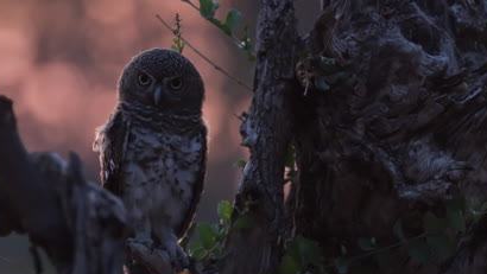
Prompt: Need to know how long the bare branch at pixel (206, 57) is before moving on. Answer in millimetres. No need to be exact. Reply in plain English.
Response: In the real world, the longest dimension of the bare branch at pixel (206, 57) is about 84 mm.

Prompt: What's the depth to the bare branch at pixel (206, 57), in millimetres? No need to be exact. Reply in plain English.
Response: Relative to the camera, the bare branch at pixel (206, 57) sits at a depth of 808 mm.

